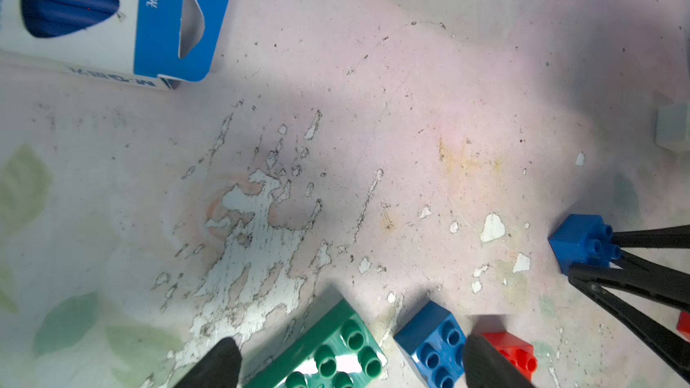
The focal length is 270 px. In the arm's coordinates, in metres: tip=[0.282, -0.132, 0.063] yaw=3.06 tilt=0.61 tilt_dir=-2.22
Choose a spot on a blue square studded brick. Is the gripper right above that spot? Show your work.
Blue square studded brick: at (431, 340)
Spot straight below the gripper: (316, 290)
Offset right in the picture ≈ 0.056 m
Offset up in the picture ≈ -0.025 m
Picture right, in the arm's axes = (cos(yaw), sin(yaw)) = (cos(3.06), sin(3.06)) = (-0.997, 0.082)
Picture up, in the arm's axes = (-sin(yaw), cos(yaw)) = (-0.082, -0.997)
Move = offset right * picture right + offset up * picture up = 0.056 * (-0.997, 0.082) + (-0.025) * (-0.082, -0.997) = (-0.054, 0.030) m
New position = tip + move = (0.282, -0.132) + (-0.054, 0.030) = (0.228, -0.102) m
Distance to move = sqrt((-0.054)^2 + 0.030^2) = 0.062 m
Lined up (within 0.02 m)? 0.062 >= 0.02, so no
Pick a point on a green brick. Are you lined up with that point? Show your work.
Green brick: at (330, 364)
Spot straight below the gripper: (316, 290)
Offset right in the picture ≈ 0.003 m
Offset up in the picture ≈ -0.026 m
Picture right, in the arm's axes = (cos(yaw), sin(yaw)) = (cos(3.06), sin(3.06)) = (-0.997, 0.082)
Picture up, in the arm's axes = (-sin(yaw), cos(yaw)) = (-0.082, -0.997)
Move = offset right * picture right + offset up * picture up = 0.003 * (-0.997, 0.082) + (-0.026) * (-0.082, -0.997) = (-0.001, 0.026) m
New position = tip + move = (0.282, -0.132) + (-0.001, 0.026) = (0.281, -0.106) m
Distance to move = sqrt((-0.001)^2 + 0.026^2) = 0.026 m
Lined up (within 0.02 m)? 0.026 >= 0.02, so no
